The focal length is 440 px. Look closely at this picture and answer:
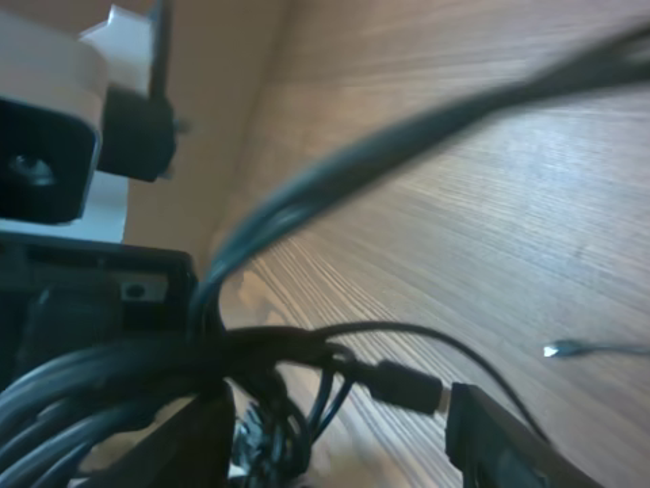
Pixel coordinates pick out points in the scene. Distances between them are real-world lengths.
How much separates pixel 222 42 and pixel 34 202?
0.81 metres

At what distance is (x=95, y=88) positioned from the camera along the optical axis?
9.1cm

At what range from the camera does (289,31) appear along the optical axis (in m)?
0.82

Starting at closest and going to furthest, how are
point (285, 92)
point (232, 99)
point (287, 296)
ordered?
point (287, 296)
point (285, 92)
point (232, 99)

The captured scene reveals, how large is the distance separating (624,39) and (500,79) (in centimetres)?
10.5

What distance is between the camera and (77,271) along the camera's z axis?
0.421 feet

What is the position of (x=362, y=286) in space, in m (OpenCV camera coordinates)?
(0.043, 0.048, 0.498)

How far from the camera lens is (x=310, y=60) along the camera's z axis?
2.379 feet

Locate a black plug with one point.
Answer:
[406, 388]

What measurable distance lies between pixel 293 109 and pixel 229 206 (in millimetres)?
256

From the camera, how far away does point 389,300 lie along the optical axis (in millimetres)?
457

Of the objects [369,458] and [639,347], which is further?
[369,458]

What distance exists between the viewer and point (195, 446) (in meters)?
0.07

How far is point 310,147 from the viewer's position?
2.180ft

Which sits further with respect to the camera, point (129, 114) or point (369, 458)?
point (369, 458)

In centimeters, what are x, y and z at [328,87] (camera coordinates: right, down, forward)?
(0.6, -23.4, 65.8)

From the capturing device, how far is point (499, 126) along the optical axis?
15.14 inches

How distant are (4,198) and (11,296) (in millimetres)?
24
